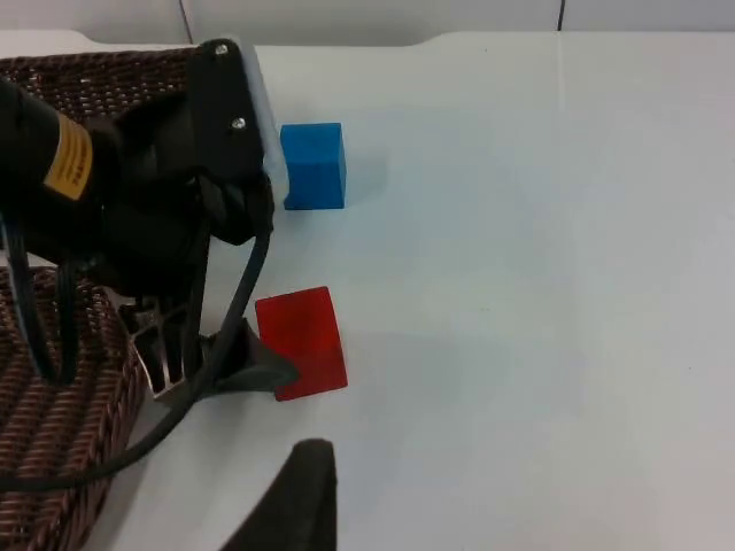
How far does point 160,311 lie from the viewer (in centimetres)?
32.6

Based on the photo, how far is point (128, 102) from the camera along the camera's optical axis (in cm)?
62.6

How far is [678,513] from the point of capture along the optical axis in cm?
39.2

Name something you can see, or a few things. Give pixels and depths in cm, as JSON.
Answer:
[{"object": "blue cube", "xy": [312, 167], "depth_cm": 53.7}, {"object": "red cube", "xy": [301, 340], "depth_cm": 42.6}]

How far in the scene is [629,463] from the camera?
41.3 centimetres

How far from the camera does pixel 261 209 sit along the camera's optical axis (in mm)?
300

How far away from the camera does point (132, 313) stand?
0.333 metres

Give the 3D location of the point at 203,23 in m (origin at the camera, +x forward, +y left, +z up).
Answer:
(0.765, 0.176, 0.295)

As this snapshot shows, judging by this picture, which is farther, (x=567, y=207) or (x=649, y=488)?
(x=567, y=207)

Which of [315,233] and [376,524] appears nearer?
[376,524]

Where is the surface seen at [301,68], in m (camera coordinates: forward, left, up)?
(0.709, 0.065, 0.229)

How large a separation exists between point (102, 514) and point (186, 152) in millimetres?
238

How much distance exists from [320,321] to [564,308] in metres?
0.176

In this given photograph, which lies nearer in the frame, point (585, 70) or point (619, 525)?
point (619, 525)

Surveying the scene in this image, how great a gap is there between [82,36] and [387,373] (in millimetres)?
562

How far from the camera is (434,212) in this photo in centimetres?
56.1

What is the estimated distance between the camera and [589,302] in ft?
1.616

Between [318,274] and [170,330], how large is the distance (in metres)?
0.213
